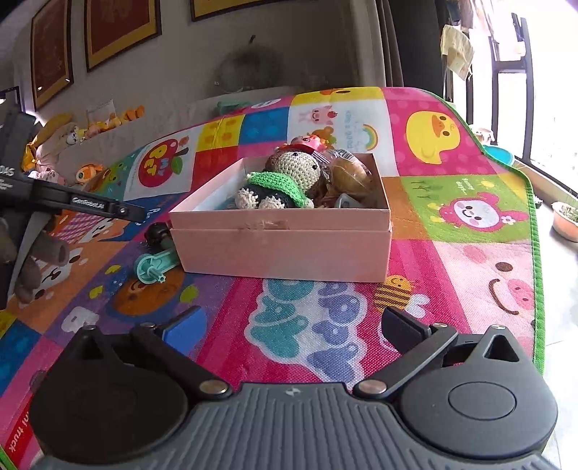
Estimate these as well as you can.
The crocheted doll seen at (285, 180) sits 253 mm from the camera.
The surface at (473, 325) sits 167 mm from the camera.
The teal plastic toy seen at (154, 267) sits 255 mm from the camera.
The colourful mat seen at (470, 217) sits 307 mm from the camera.
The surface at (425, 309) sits 191 mm from the camera.
